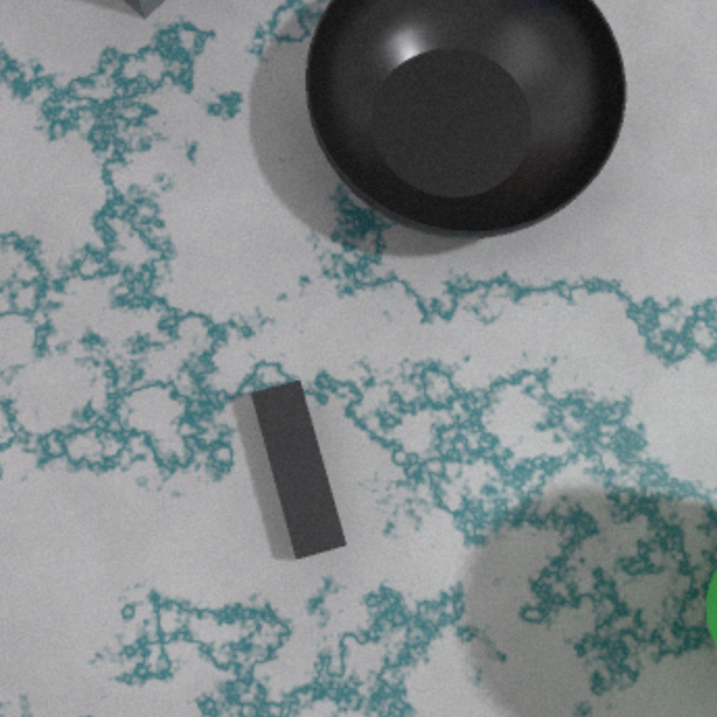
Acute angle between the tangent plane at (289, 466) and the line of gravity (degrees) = 90
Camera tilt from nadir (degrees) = 14
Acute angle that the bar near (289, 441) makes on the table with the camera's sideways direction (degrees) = 74
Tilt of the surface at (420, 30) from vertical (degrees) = 60
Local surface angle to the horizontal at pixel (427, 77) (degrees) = 0
